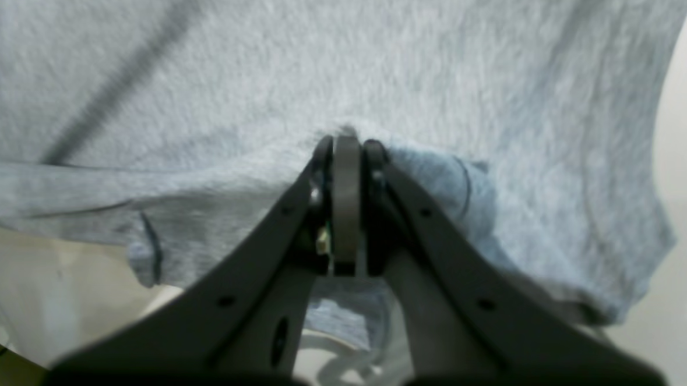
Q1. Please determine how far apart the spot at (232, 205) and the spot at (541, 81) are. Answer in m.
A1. 0.149m

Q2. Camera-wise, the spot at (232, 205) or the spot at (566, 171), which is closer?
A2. the spot at (566, 171)

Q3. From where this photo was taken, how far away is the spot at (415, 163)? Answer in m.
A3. 0.137m

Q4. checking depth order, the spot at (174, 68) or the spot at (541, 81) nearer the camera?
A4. the spot at (541, 81)

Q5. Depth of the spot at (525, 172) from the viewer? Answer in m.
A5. 0.133m

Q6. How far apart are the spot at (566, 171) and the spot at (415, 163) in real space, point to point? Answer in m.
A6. 0.063m

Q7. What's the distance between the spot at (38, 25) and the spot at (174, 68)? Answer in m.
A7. 0.089m

